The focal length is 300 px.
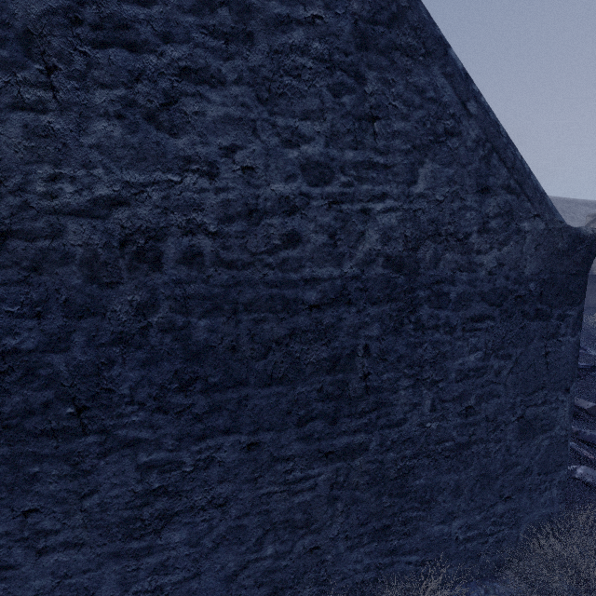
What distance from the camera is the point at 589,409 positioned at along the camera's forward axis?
16.0 feet

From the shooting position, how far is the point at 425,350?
7.99 feet

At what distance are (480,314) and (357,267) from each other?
4.09 feet

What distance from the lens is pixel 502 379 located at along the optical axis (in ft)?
8.88

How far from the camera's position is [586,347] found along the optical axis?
31.2 ft

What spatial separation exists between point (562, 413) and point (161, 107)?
4.24 meters

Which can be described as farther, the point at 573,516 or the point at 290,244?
the point at 573,516

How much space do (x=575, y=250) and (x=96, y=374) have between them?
4031 millimetres

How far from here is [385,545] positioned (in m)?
2.49

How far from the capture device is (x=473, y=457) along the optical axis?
2.68m

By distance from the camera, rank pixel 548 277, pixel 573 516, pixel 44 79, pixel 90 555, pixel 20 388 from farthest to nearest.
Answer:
pixel 573 516
pixel 548 277
pixel 90 555
pixel 20 388
pixel 44 79

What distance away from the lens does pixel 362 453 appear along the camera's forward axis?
93.5 inches

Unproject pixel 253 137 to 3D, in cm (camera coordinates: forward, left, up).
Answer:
(188, 28, 101)

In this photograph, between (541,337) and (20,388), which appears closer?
(20,388)

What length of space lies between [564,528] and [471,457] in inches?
57.2

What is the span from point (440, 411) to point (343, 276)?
149cm

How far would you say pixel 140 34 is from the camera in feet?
5.42

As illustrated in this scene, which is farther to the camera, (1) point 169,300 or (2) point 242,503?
(2) point 242,503

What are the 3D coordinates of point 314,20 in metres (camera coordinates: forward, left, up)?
(1.90, -0.10, 1.77)

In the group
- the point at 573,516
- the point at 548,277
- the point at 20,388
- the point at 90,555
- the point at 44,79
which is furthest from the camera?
the point at 573,516

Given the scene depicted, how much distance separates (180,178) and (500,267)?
2.59 meters

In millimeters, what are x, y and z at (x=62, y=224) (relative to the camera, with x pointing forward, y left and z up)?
(1655, 1306, 406)

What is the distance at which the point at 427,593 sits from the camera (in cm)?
243
